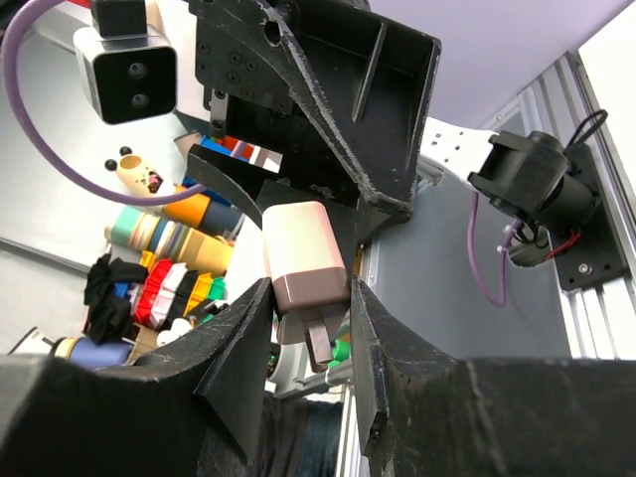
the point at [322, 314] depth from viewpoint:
10 cm
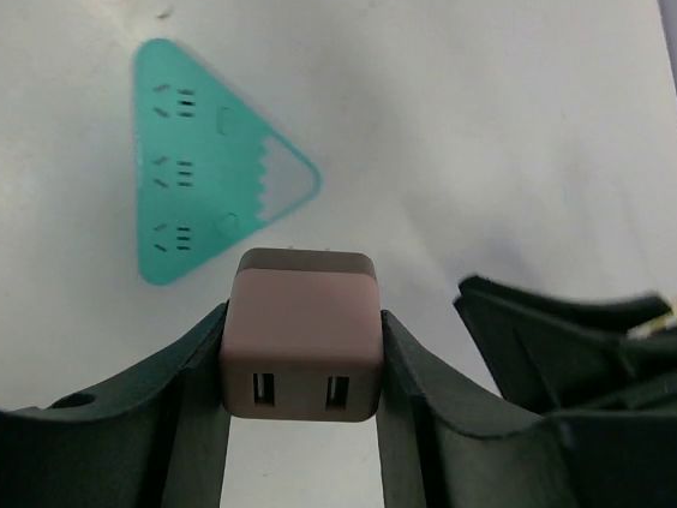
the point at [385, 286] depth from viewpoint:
43 cm
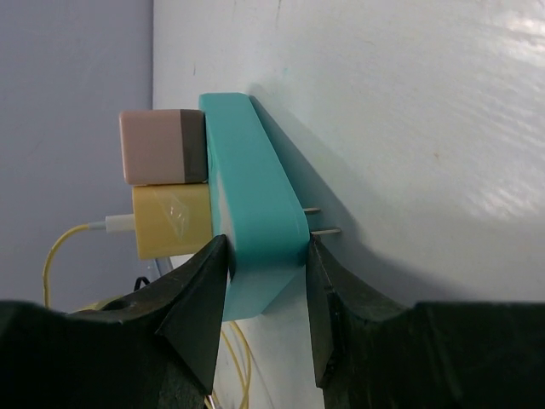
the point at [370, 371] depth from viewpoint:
5 cm
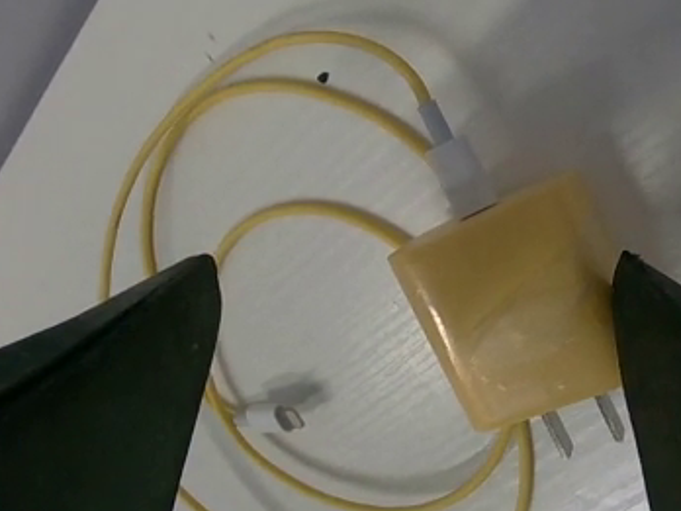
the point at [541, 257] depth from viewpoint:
15 cm
